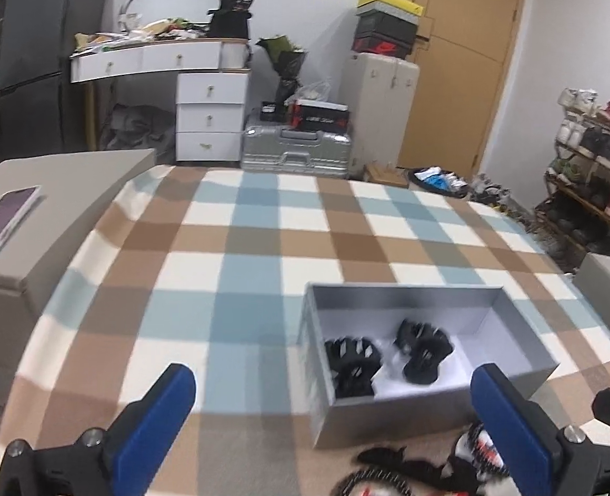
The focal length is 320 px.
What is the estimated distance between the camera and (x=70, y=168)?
0.416 meters

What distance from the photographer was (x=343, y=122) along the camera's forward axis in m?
1.345

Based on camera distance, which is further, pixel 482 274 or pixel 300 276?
pixel 482 274

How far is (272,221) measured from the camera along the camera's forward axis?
0.428 meters

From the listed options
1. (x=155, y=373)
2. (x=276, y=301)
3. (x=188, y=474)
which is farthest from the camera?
(x=276, y=301)

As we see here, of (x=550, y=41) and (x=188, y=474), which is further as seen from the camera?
(x=550, y=41)

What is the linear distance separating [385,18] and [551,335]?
1650 millimetres

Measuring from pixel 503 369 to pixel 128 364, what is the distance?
0.318m

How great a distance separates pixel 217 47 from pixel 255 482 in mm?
1593

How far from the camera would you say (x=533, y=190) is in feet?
5.746

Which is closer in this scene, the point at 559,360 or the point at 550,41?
the point at 559,360

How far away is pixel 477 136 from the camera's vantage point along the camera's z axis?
2.110m

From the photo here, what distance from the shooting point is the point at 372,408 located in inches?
6.07

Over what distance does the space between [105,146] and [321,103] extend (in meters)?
1.220

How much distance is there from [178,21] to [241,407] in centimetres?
178.4

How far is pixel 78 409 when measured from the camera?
0.561 ft

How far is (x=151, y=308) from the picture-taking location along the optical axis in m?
0.269

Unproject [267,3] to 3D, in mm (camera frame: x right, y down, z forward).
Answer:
(-257, -1464, 1526)

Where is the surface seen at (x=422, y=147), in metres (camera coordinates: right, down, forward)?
(0.827, -0.733, 2.138)

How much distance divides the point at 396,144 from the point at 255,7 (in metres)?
1.197

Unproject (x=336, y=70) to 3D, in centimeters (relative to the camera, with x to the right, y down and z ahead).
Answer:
(17.4, -111.8, 180.8)

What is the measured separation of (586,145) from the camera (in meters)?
1.029

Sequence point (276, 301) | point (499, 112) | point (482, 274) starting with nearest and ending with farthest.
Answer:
point (276, 301)
point (482, 274)
point (499, 112)
